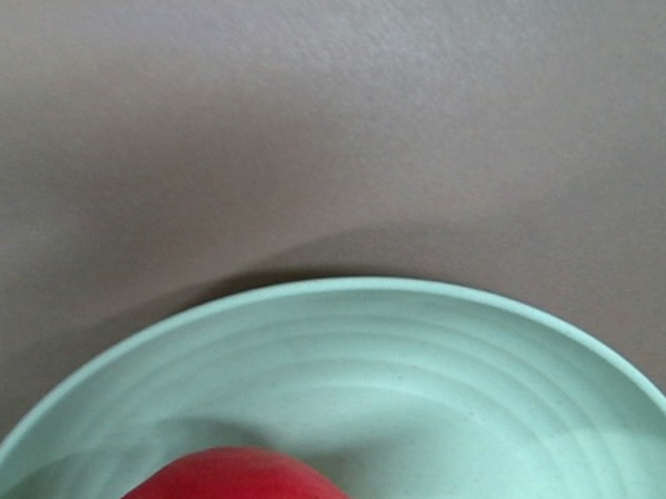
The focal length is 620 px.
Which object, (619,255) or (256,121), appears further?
(619,255)

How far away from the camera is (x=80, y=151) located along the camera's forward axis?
16.2 centimetres

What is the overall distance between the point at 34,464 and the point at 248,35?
131 mm

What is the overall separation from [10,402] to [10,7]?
4.33 inches

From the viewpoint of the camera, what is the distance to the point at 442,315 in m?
0.168

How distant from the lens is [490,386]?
0.597 feet

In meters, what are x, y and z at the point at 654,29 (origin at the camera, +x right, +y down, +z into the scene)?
(0.084, -0.058, 0.174)

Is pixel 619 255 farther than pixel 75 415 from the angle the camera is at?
Yes

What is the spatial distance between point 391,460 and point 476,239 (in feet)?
0.236

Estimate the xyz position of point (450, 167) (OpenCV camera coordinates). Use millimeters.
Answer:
(32, -22, 174)

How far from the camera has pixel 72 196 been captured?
0.164 m

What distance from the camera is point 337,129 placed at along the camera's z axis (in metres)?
0.169

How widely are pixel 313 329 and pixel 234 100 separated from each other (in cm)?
6.5

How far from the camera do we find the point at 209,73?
162 mm

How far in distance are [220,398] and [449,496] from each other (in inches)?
3.15

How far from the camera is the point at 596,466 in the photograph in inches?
7.44

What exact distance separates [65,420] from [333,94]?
0.114m

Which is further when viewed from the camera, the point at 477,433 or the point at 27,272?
the point at 477,433

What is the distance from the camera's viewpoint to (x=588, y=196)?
18.1 cm

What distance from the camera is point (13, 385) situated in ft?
0.565

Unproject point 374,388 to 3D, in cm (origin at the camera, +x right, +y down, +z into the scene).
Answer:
(1.2, 4.1, 18.1)
